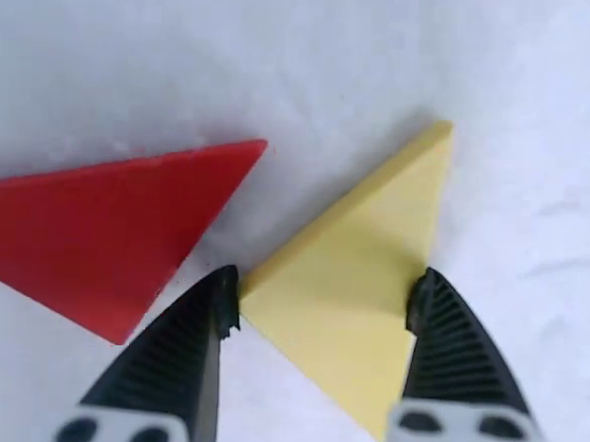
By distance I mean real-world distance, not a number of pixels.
**Question:** Can you estimate how far the spot at 412,147 is from the spot at 132,58? Roughly is fine.
**Answer:** 69 mm

**Question:** Distance of the spot at 97,406 relative to the spot at 427,331? Roughly is fine.
**Answer:** 68 mm

**Question:** Give the depth of the spot at 61,127 relative to the camera. Roughly is fine.
**Answer:** 110 mm

**Question:** Depth reading at the spot at 480,351? Roughly is fine.
**Answer:** 93 mm

**Question:** Give the depth of the spot at 132,58 relative to the camera. Roughly is fine.
**Answer:** 103 mm

**Question:** Depth comparison between the spot at 97,406 and the spot at 589,124: which is farther?
**Answer:** the spot at 589,124

